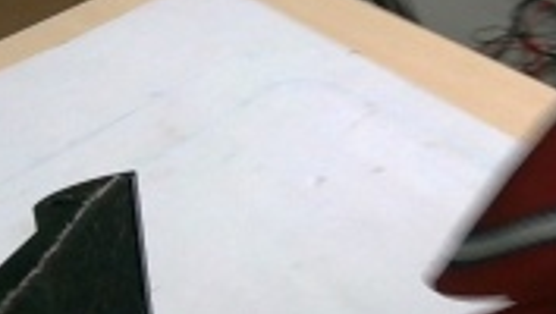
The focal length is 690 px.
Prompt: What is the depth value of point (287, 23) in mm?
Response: about 501 millimetres

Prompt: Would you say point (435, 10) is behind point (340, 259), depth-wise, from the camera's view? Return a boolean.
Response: true

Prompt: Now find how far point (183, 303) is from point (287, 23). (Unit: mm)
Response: about 248 millimetres

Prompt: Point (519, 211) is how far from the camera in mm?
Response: about 107 millimetres

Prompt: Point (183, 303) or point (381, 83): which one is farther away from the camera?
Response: point (381, 83)

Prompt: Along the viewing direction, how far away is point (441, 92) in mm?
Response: about 432 millimetres

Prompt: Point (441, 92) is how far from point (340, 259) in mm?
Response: about 160 millimetres

